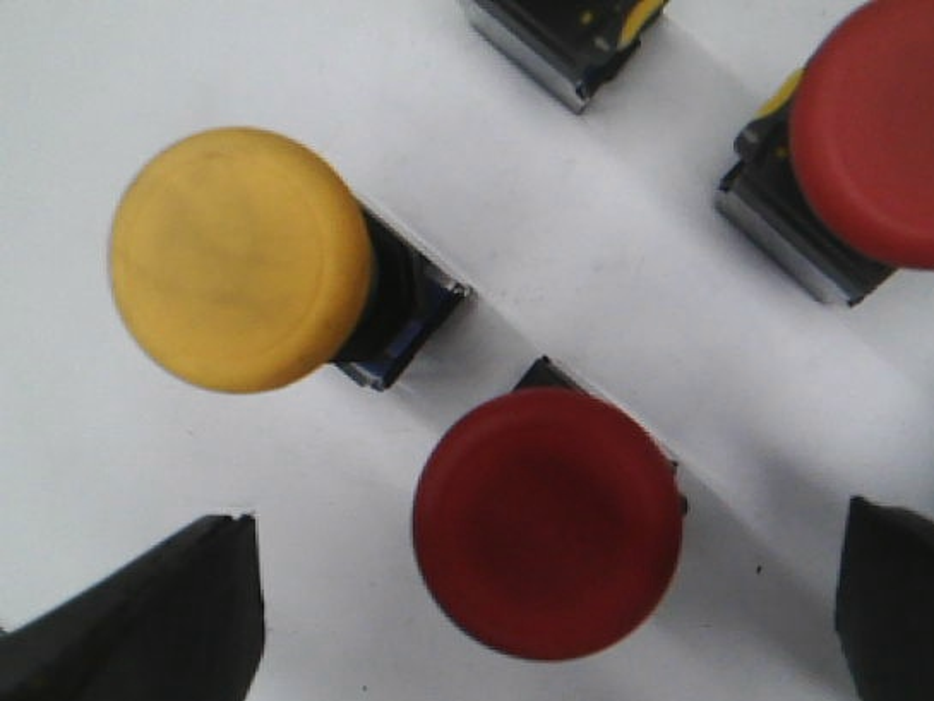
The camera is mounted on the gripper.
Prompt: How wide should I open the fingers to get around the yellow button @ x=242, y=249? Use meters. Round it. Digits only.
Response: 0.04

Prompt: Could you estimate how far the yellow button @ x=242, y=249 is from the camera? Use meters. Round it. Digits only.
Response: 0.12

